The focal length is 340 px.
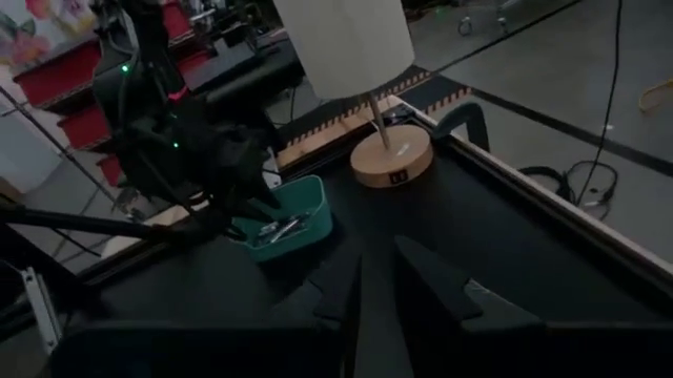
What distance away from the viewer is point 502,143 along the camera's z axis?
1.88m

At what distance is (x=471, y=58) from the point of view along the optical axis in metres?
2.88

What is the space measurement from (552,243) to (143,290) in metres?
0.62

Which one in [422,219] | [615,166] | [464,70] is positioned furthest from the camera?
[464,70]

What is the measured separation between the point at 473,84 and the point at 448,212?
2.35 metres

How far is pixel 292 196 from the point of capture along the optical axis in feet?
1.87

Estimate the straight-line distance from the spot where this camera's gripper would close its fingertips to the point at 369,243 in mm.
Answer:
372

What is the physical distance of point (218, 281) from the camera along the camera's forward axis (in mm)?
532

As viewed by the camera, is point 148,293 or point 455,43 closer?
point 148,293

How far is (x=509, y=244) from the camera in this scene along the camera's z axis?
393 millimetres

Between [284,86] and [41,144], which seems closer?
[284,86]

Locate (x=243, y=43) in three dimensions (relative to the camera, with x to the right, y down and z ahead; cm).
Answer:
(-31.8, -48.7, 112.4)

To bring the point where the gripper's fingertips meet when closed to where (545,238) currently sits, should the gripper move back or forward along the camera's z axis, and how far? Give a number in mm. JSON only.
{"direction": "forward", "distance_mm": 273}

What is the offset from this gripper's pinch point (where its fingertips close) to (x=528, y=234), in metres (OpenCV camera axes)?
(0.208, 0.032, 0.284)

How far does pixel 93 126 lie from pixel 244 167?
2570 mm

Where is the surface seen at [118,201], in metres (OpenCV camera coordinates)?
(-1.836, 0.086, 2.811)

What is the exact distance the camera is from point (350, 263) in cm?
8.5

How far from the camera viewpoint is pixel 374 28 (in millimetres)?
413

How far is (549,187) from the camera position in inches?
58.86

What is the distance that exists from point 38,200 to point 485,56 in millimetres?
5006

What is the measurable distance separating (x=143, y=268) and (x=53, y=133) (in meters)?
2.54

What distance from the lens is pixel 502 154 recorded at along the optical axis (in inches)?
70.79

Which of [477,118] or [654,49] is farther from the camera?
[654,49]

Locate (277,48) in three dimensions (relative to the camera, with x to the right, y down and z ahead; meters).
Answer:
(-0.182, -0.414, 0.992)

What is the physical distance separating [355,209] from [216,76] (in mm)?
629

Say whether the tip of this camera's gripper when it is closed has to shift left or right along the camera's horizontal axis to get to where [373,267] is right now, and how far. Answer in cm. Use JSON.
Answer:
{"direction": "right", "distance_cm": 3.3}

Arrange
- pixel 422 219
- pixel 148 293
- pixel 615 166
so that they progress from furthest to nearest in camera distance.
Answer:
pixel 615 166
pixel 148 293
pixel 422 219
